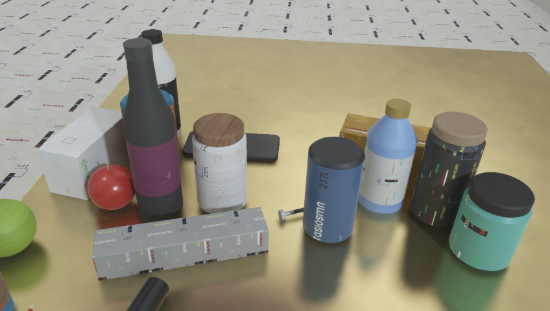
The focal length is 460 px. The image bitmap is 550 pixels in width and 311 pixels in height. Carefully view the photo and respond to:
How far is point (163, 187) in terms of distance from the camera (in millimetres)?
579

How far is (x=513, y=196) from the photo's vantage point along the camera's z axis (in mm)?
508

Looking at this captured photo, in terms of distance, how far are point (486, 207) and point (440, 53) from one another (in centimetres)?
71.8

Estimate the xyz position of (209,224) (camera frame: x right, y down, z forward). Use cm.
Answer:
(-7.7, 8.2, 54.7)

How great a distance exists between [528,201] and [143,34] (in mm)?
552

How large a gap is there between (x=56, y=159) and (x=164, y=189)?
0.511ft

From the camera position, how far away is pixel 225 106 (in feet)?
2.865

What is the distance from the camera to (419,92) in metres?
0.946

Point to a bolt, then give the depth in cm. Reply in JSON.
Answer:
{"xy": [288, 213], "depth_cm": 61.1}

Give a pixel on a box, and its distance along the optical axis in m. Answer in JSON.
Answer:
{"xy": [179, 243], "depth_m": 0.520}

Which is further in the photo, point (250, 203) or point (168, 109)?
point (250, 203)

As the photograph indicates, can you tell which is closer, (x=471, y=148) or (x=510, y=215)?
(x=510, y=215)

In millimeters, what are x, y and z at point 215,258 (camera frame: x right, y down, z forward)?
(-71, 121, 545)

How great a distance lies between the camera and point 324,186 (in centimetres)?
52.8

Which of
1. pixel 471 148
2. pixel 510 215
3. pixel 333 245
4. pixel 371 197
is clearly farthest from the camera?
pixel 371 197

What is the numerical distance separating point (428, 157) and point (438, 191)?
0.045 meters

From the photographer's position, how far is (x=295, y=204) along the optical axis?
641 millimetres

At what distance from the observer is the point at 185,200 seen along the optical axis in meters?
0.641

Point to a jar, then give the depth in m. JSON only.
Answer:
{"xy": [491, 221], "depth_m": 0.504}

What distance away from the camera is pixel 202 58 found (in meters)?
1.064
